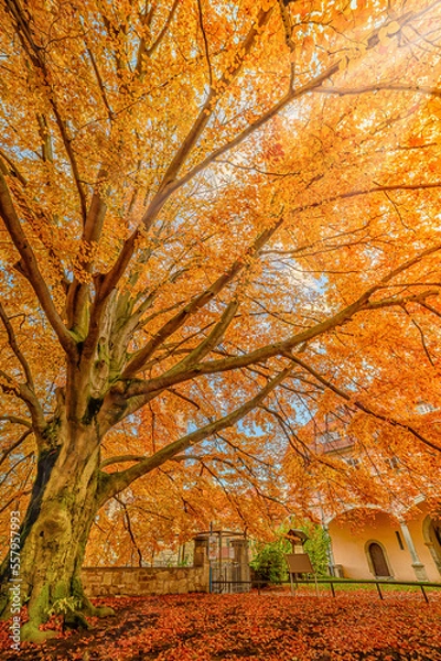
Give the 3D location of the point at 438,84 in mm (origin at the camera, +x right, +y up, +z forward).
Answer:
(2926, 3312, 4027)

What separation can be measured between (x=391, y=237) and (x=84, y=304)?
20.1 ft

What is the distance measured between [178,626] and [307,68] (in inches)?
307

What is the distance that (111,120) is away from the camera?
4301mm

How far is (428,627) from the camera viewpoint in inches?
185

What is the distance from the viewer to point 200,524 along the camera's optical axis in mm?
7520

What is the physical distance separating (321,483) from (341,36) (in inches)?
315

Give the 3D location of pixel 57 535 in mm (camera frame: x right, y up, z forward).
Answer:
(-2226, -2814, 4102)

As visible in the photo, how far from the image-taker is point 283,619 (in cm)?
501

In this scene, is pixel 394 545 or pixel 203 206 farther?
pixel 394 545

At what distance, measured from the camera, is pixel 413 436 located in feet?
17.1

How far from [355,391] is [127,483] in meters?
5.32

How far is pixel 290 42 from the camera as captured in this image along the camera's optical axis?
328cm

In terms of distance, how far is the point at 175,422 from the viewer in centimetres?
1144

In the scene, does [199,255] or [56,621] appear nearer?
[56,621]

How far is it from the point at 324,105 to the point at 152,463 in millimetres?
7010

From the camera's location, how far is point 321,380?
4426 mm

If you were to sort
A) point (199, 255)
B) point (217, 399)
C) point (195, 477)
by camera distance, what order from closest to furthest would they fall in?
point (199, 255) → point (195, 477) → point (217, 399)

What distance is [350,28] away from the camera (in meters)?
3.58

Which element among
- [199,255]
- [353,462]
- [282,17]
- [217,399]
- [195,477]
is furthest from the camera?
[353,462]

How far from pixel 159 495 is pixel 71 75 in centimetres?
874

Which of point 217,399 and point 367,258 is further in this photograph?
point 217,399

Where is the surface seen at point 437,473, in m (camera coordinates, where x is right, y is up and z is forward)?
(4.30, -2.83, 5.94)
